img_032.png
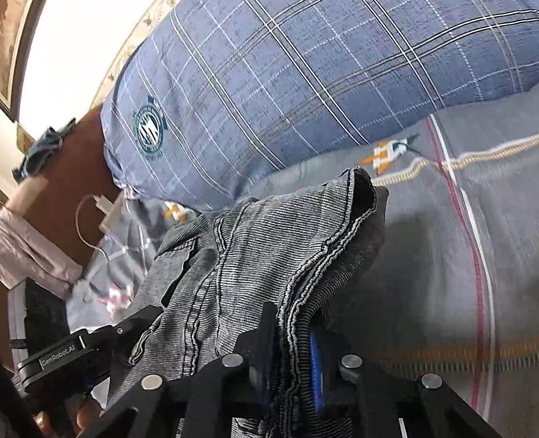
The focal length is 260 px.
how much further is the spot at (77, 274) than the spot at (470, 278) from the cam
roughly 0.461 metres
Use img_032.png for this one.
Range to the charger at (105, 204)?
roughly 0.760 metres
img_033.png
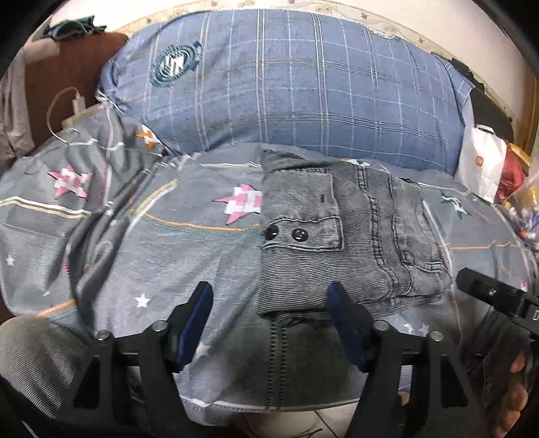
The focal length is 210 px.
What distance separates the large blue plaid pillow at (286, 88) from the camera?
roughly 0.427 metres
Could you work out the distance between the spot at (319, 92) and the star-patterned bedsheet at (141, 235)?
roughly 0.504 metres
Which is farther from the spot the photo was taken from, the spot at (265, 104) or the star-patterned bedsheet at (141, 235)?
the spot at (265, 104)
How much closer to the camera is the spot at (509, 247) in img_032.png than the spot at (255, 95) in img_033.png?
0.294 metres
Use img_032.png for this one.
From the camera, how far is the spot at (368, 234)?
roughly 0.136 metres
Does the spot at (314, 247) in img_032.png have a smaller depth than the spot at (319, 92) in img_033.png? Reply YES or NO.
YES
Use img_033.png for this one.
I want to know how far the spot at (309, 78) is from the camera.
roughly 0.415 metres
